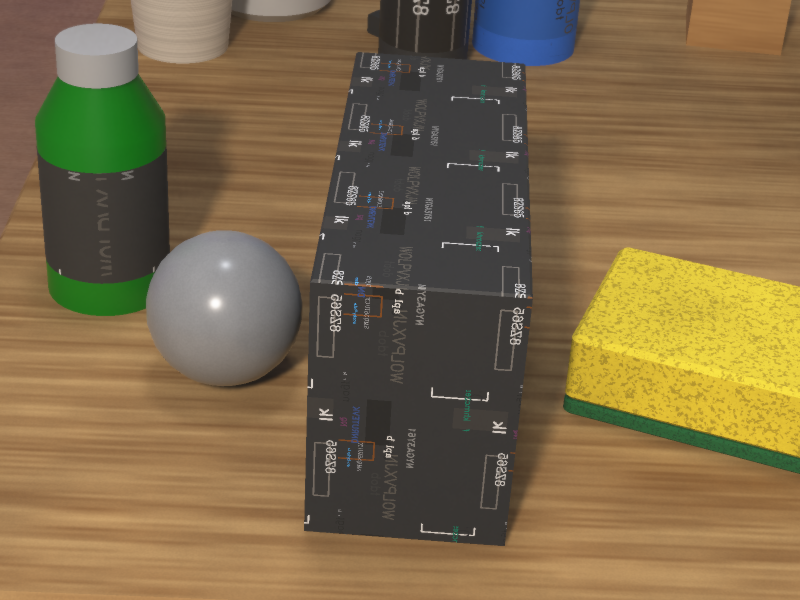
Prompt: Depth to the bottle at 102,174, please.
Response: 57.8 cm

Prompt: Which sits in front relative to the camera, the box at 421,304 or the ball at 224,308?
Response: the box

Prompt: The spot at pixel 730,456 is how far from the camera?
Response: 55.5 cm

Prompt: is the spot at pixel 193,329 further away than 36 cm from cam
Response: yes

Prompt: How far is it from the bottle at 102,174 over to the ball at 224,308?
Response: 8.0 cm

